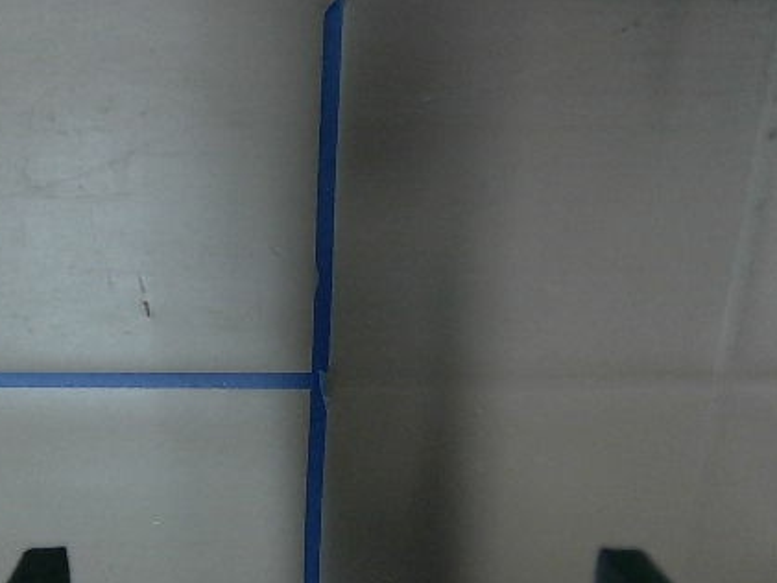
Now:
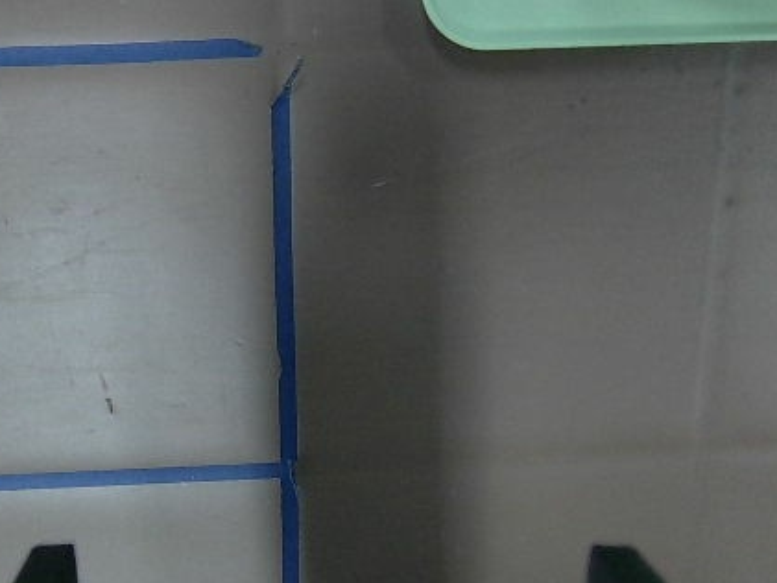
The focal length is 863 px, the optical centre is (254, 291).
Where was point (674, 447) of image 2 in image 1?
[696, 375]
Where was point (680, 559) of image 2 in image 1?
[692, 485]
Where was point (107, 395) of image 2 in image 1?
[145, 298]
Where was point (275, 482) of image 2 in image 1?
[305, 392]
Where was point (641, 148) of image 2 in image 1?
[690, 74]
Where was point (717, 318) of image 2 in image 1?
[749, 249]
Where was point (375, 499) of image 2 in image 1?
[401, 412]
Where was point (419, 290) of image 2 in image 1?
[459, 207]
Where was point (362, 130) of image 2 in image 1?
[414, 42]
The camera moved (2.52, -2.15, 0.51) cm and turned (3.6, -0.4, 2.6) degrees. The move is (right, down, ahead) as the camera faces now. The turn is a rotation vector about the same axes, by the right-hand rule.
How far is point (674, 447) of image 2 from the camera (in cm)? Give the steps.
Same point in image 1: (696, 375)
Lens distortion: small
With the camera's turn undone = (696, 375) rotated by (-3.6, 0.4, -2.6) degrees = (712, 410)
Shift in x = 712 − 674 = 38 px
Pixels from centre = 712 − 254 = 458 px
Depth = (focal length × move right − pixels from centre × move ahead) ÷ shift = (863 × 2.52 − 458 × 0.51) ÷ 38 = (2174.76 − 233.58) ÷ 38 = 1941.18 ÷ 38 = 51.1 cm
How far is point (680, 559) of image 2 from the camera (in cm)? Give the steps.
Same point in image 1: (692, 485)
Lens distortion: small
With the camera's turn undone = (692, 485) rotated by (-3.6, 0.4, -2.6) degrees = (716, 523)
Shift in x = 716 − 680 = 36 px
Pixels from centre = 716 − 254 = 462 px
Depth = (focal length × move right − pixels from centre × move ahead) ÷ shift = (863 × 2.52 − 462 × 0.51) ÷ 36 = (2174.76 − 235.62) ÷ 36 = 1939.14 ÷ 36 = 53.9 cm
